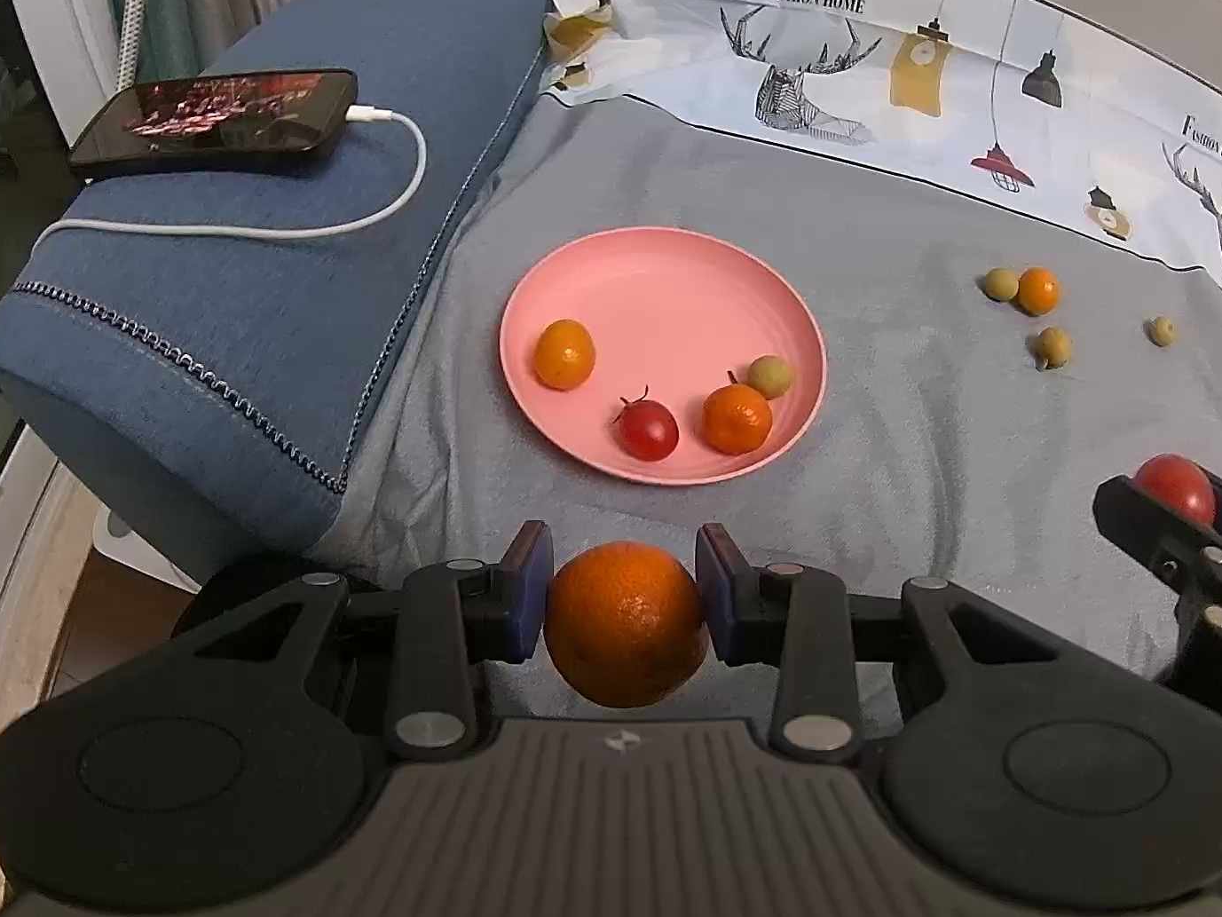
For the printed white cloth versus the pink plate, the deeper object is the printed white cloth.
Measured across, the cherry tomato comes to 0.037 meters.
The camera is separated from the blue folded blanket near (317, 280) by 0.271 meters.
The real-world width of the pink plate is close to 0.195 meters.
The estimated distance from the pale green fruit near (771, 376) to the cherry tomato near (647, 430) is 0.085 meters.
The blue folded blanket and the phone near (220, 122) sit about 0.103 meters from each other.
